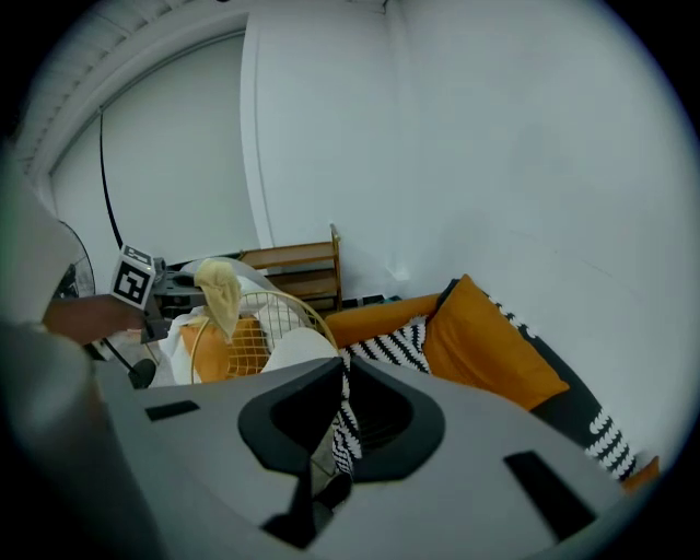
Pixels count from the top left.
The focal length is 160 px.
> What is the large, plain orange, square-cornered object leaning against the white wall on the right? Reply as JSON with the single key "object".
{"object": "cushion"}
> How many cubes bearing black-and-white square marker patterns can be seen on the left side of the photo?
Just one
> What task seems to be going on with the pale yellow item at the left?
Picking up a cloth with a gripper
> how far is the point at (x=335, y=140) from the spot @ (x=287, y=352) in real life
Use mm. Digits only.
1229
